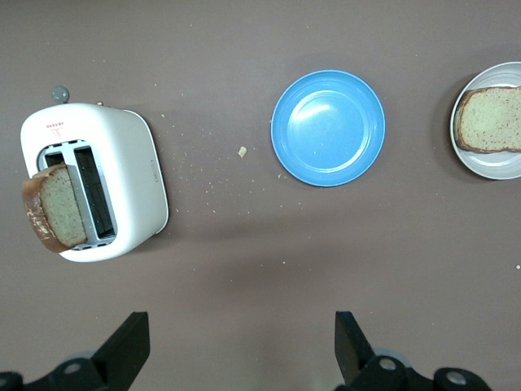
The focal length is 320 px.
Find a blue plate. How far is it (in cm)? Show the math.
Position in the image: (328, 121)
Endpoints: (328, 70), (328, 186)
Size in the image = 186 - 70 = 116 px
Real size: about 20.0 cm
Depth = focal length * real size / size in the image = 320 * 20.0 / 116 = 55.2 cm
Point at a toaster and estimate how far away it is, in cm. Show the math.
Position in the image: (103, 142)
Endpoints: (76, 102), (117, 256)
Size in the image = sqrt((117 - 76)^2 + (256 - 102)^2) = 159 px
Real size: about 21.7 cm
Depth = focal length * real size / size in the image = 320 * 21.7 / 159 = 43.7 cm
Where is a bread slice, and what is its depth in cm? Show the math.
Position in the image: (47, 195)
Endpoints: (41, 171), (63, 250)
Size in the image = sqrt((63 - 41)^2 + (250 - 171)^2) = 82 px
Real size: about 10.2 cm
Depth = focal length * real size / size in the image = 320 * 10.2 / 82 = 39.8 cm
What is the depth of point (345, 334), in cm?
12.8
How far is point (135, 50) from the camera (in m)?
0.555
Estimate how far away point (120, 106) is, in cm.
57.2
